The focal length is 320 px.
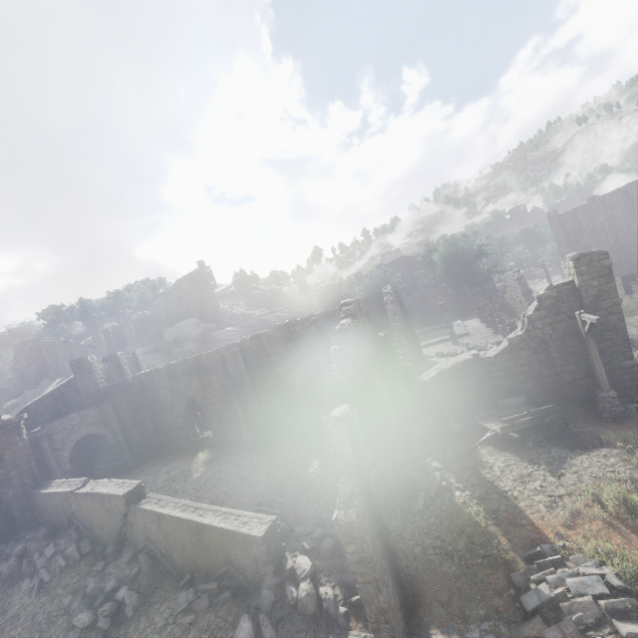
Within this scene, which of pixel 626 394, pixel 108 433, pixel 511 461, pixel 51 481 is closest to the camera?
pixel 511 461

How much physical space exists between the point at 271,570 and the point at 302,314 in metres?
55.9

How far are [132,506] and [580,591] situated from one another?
14377 mm

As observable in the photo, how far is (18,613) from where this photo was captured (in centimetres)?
1225

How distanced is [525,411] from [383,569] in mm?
10607

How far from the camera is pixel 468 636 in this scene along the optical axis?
7.68 meters

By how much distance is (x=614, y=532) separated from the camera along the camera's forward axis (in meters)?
8.62

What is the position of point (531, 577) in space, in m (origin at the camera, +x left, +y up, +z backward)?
(-5.43, -6.60, -8.13)

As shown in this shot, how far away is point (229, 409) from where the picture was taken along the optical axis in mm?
22125

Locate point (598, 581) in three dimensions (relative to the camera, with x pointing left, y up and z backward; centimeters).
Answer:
(-656, -616, -748)

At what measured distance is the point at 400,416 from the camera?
14.0 metres

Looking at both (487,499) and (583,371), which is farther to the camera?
(583,371)

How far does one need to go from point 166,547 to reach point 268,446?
28.4 feet

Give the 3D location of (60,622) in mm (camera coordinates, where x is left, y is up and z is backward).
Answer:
(9351, -10973, -11531)

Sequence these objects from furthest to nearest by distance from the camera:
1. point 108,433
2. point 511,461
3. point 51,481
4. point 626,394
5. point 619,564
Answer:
point 108,433
point 51,481
point 626,394
point 511,461
point 619,564

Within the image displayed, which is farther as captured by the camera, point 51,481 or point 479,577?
point 51,481

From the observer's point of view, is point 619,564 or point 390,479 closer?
point 619,564

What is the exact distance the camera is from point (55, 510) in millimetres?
16172

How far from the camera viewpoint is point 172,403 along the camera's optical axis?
23.7 m

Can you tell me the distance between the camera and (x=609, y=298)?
1424 cm

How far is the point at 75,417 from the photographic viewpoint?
69.4 feet

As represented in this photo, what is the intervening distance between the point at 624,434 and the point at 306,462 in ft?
44.4

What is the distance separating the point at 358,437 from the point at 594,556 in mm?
6668
